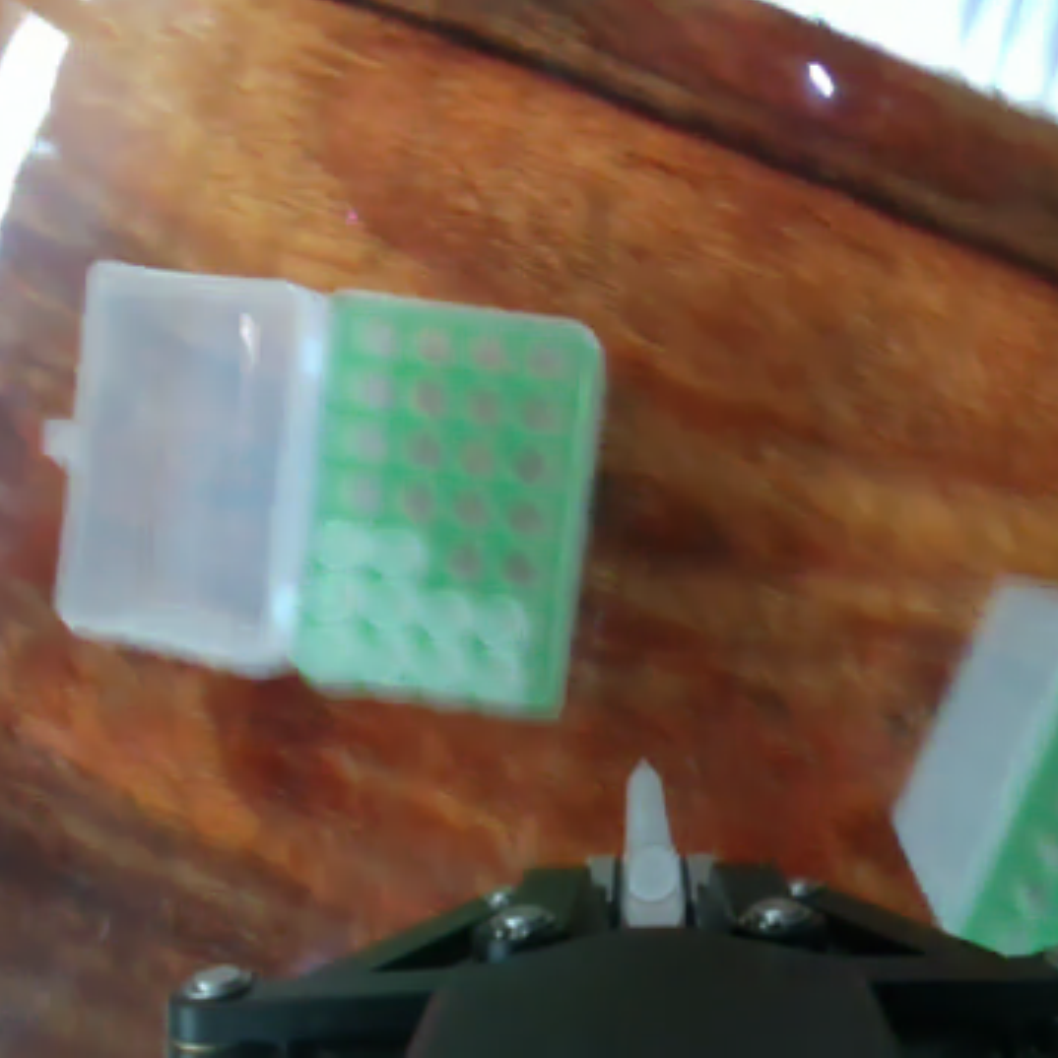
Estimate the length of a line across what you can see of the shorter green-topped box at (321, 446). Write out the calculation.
Physical size ≈ 12.2 cm
Opposite edges: (293, 665), (341, 293)
Size in pixels = √((341 − 293)² + (665 − 293)²) = 375 px
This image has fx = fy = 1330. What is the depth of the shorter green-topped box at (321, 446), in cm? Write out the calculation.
Distance from the camera = focal length × physical size / size in pixels = 1330 × 12.2 / 375 = 43.3 cm
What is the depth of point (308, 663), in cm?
43.5
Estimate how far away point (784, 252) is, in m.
0.566
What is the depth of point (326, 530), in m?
0.432
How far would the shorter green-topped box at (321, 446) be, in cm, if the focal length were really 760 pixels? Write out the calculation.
Distance from the camera = focal length × physical size / size in pixels = 760 × 12.2 / 375 = 24.7 cm
